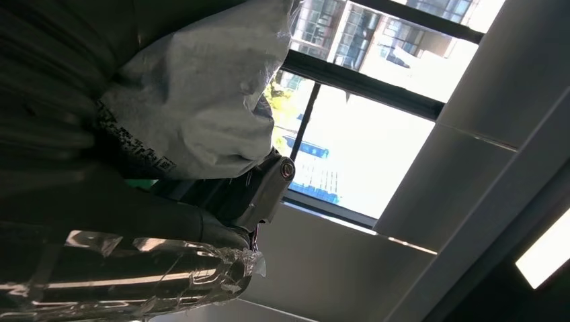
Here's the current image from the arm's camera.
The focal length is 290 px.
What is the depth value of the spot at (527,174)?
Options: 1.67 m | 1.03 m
1.67 m
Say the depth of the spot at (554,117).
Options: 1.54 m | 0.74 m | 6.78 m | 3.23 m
1.54 m
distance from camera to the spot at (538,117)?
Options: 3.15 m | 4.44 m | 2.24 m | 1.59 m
1.59 m
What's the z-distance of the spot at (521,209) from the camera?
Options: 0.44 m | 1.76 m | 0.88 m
1.76 m
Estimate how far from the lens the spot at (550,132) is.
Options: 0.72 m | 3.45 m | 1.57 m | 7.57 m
1.57 m
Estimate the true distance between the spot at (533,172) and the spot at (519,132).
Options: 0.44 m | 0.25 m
0.25 m
